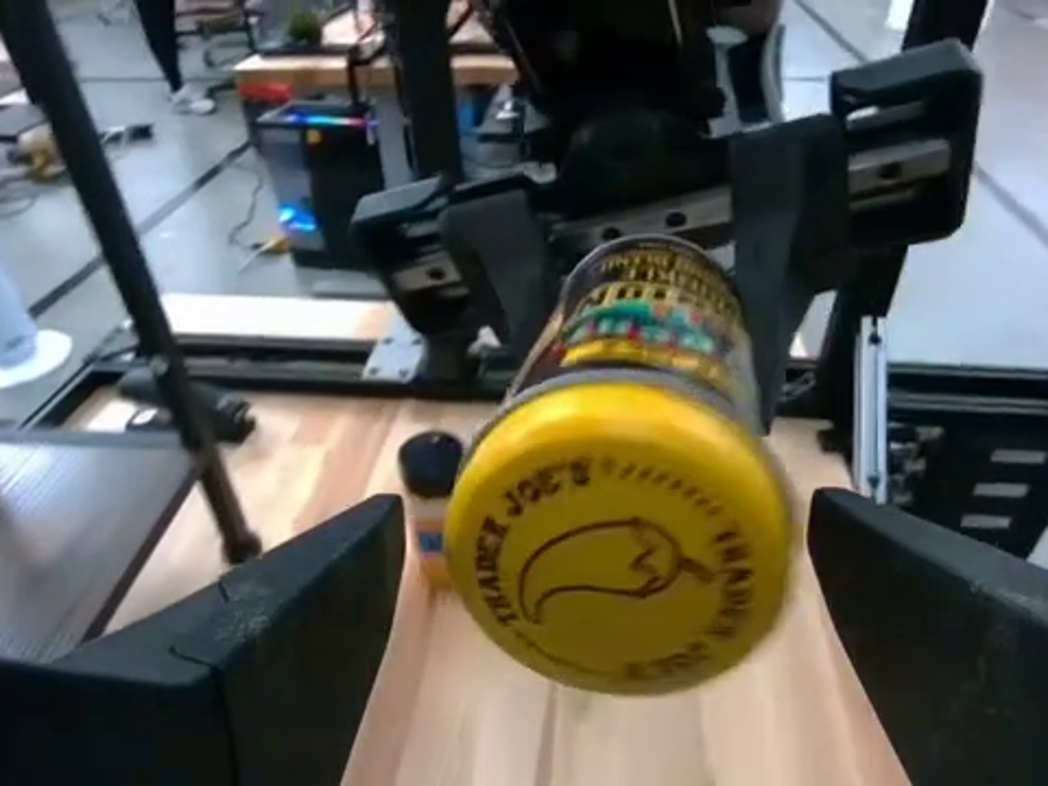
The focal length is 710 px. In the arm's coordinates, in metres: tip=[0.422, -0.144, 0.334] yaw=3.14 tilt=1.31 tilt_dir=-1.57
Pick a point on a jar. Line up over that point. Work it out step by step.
Jar: at (640, 481)
Where the gripper would land: (611, 522)
Error right in the image ≈ 0.001 m
Error up in the image ≈ -0.019 m, after correcting for the viewing angle (in raw pixels, the point is above the landing spot)
Image right, in the arm's axes = (cos(yaw), sin(yaw)) = (cos(3.14), sin(3.14)) = (-1.000, 0.002)
Image up, in the arm's axes = (-sin(yaw), cos(yaw)) = (-0.002, -1.000)
Move = error right × image right + error up × image up = 0.001 × (-1.000, 0.002) + (-0.019) × (-0.002, -1.000) = (-0.001, 0.019) m
Target = tip + move = (0.422, -0.144) + (-0.001, 0.019) = (0.421, -0.125) m
Distance to move = √((-0.001)² + 0.019²) = 0.019 m
Lined up before the move (within 0.02 m)? 0.019 < 0.02, so yes
